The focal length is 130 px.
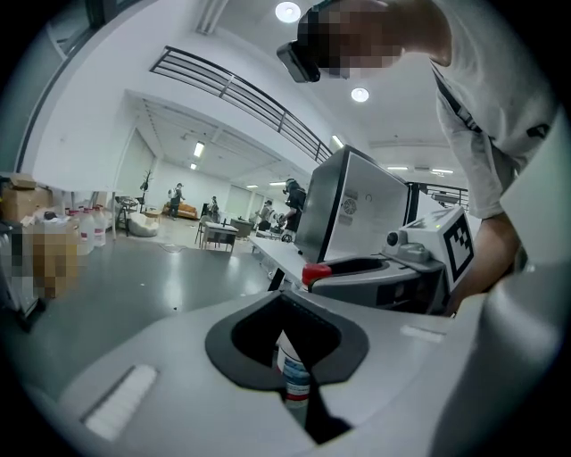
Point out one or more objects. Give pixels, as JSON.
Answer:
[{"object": "blue-labelled bottle", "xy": [292, 379]}]

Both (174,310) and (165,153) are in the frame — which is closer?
(174,310)

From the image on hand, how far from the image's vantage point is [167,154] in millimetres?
4608

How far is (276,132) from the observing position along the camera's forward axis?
9.075 feet

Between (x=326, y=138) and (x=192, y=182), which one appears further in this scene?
(x=192, y=182)

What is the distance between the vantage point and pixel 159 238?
2.62m

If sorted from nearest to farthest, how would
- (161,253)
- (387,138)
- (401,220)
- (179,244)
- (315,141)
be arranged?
(401,220)
(161,253)
(179,244)
(315,141)
(387,138)

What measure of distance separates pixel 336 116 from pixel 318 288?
6171mm

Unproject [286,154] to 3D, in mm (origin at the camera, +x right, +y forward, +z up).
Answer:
(130, 3074, 1692)

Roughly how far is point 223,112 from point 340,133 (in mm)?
4815

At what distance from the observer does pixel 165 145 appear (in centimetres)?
371.5

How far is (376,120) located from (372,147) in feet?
5.92

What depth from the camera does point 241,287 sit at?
1.54 meters

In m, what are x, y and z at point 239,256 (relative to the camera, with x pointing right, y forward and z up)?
(-0.872, 2.677, -0.682)

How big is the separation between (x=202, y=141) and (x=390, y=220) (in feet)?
14.37

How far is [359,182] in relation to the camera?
0.66 metres

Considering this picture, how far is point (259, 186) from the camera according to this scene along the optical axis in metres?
6.09

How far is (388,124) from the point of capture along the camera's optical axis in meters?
3.71
